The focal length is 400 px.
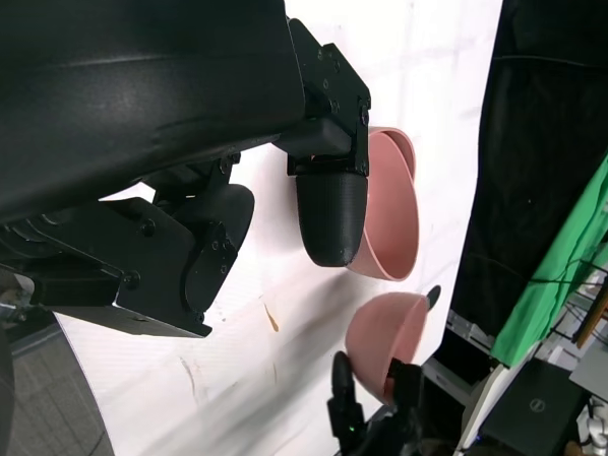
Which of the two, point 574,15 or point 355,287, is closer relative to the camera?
point 355,287

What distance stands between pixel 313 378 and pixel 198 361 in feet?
0.69

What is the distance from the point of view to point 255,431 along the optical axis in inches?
18.73

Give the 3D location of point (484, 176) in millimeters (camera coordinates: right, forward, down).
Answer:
(422, 931, -122)

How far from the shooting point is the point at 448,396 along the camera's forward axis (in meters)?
1.48

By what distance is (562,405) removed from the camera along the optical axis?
1305 millimetres

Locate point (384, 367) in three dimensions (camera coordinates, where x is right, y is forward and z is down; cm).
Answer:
(7.5, 37.1, 12.9)

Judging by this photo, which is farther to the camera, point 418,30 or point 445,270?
point 445,270

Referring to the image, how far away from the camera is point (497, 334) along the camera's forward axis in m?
1.11

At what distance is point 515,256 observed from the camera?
972 mm

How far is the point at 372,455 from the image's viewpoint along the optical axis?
0.36m

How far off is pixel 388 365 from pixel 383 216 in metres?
0.14

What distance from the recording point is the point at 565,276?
99.5 cm

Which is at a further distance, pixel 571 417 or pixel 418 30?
pixel 571 417

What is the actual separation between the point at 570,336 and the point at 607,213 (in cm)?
39.2

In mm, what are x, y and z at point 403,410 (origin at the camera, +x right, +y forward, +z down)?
(87, 353, 161)

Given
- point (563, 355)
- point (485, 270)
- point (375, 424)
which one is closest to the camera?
point (375, 424)

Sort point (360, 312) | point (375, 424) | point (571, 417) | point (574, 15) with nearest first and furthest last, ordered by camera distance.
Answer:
1. point (375, 424)
2. point (360, 312)
3. point (574, 15)
4. point (571, 417)

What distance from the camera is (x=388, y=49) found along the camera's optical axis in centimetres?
35.6

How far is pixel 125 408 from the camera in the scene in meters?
0.32

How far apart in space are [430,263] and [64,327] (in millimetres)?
515

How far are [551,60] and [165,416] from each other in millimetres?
847

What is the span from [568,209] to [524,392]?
834mm
